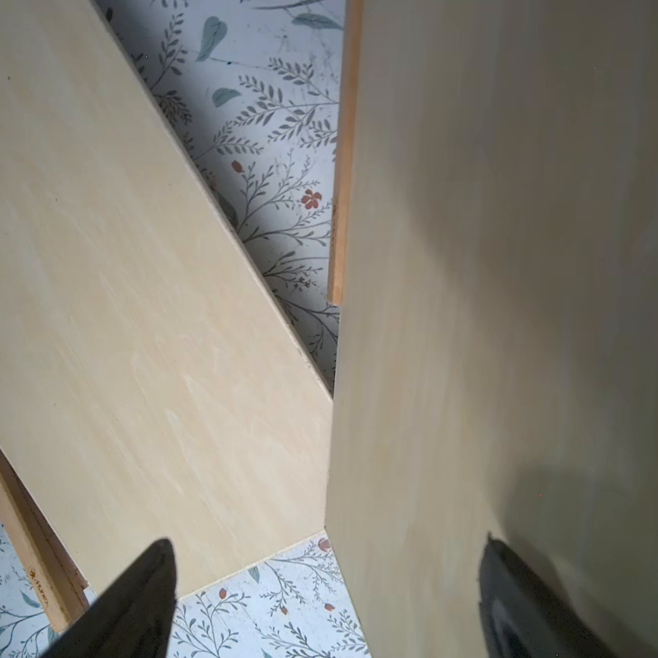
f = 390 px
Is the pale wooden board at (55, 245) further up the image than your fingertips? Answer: yes
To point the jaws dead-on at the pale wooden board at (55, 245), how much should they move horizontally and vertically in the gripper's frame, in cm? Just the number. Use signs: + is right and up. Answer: (-20.8, +1.6)
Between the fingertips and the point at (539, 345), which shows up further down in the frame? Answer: the fingertips
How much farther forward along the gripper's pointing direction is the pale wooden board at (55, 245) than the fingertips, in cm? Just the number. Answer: 22.7
